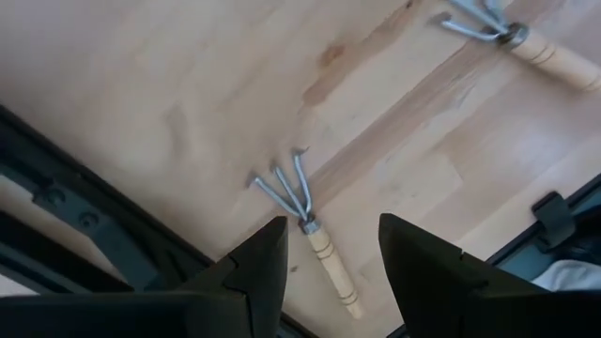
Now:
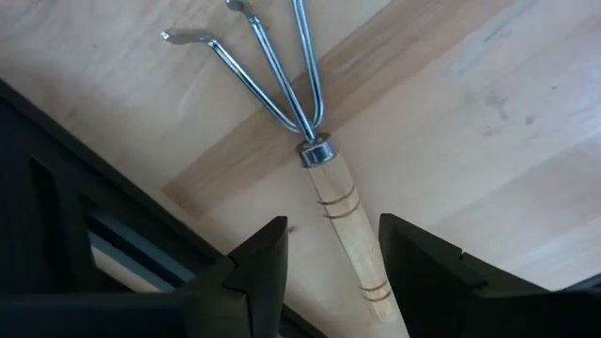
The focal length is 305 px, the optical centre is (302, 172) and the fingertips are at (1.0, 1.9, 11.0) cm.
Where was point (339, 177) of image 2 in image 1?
[323, 236]
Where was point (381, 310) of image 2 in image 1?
[353, 310]
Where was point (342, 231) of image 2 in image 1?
[326, 265]
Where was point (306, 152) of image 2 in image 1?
[305, 227]
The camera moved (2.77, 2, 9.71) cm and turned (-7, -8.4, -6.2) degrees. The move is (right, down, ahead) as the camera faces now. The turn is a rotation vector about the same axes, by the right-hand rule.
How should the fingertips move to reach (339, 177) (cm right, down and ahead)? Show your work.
Same point in image 1: (323, 236)
Lens distortion: small
Corrected for the turn = (323, 236) rotated by (7, 8.4, 6.2) degrees = (363, 203)
Parallax in y = 203 − 177 = 26 px
Pixels from centre = 203 − 172 = 31 px
Depth = (focal length × move down − pixels from centre × move ahead) / parallax = (305 × 2 − 31 × 9.71) / 26 = (610 − 301.01) / 26 = 308.99 / 26 = 11.9 cm
Right of the camera = (x − centre x) × depth / focal length = (339 − 302) × 11.9 / 305 = 1.4 cm
Down from the camera = (y − centre y) × depth / focal length = (177 − 172) × 11.9 / 305 = 0.2 cm
Offset = (right, down, depth) − fingertips = (1.4, 0.2, 11.9) − (1.0, 1.9, 11.0) = (0.4, -1.7, 0.9) cm
Between the fingers? maybe
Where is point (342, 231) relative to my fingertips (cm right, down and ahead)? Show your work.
Same point in image 1: (326, 265)
Lens distortion: small
Corrected for the turn = (326, 265) rotated by (7, 8.4, 6.2) degrees = (362, 231)
Parallax in x = 362 − 342 = 20 px
Pixels from centre = 362 − 302 = 60 px
Depth = (focal length × move right − pixels from centre × move ahead) / parallax = (305 × 2.77 − 60 × 9.71) / 20 = (844.85 − 582.6) / 20 = 262.25 / 20 = 13.1 cm
Right of the camera = (x − centre x) × depth / focal length = (342 − 302) × 13.1 / 305 = 1.7 cm
Down from the camera = (y − centre y) × depth / focal length = (231 − 172) × 13.1 / 305 = 2.5 cm
Offset = (right, down, depth) − fingertips = (1.7, 2.5, 13.1) − (1.0, 1.9, 11.0) = (0.7, 0.6, 2.1) cm
Between the fingers? no
